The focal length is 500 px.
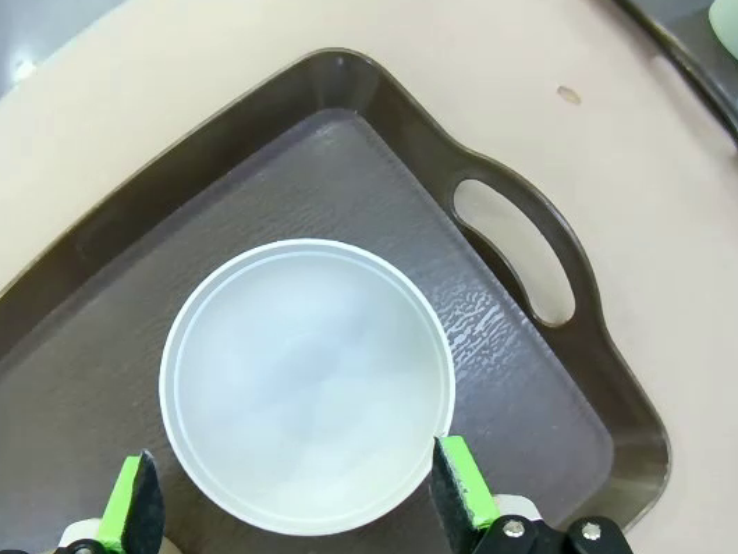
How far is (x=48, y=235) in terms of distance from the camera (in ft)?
0.83

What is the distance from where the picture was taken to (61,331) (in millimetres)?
242

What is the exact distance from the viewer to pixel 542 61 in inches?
10.97

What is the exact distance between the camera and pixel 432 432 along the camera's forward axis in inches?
7.23

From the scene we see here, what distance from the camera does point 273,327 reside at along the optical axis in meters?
0.23

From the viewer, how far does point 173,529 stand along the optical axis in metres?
0.22

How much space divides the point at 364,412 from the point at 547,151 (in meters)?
0.17

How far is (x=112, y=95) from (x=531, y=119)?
252mm

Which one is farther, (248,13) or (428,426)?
(248,13)

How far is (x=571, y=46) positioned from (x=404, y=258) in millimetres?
180

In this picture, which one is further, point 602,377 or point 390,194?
point 390,194

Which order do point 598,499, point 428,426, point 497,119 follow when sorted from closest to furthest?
point 428,426
point 598,499
point 497,119

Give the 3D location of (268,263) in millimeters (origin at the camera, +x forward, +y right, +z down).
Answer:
(198, -40, -5)

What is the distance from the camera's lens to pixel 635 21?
0.29m

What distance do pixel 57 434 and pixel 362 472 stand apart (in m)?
0.17

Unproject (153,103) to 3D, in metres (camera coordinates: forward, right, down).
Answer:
(0.270, -0.126, -0.105)

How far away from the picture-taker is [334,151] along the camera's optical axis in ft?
0.86

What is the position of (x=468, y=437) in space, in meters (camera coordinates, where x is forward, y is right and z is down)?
(0.236, 0.050, 0.078)

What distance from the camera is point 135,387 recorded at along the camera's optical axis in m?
0.24

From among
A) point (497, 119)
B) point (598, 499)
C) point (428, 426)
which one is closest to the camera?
point (428, 426)

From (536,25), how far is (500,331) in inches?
7.71

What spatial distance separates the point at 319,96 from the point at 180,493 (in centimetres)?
22.1

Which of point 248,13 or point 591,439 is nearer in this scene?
point 591,439
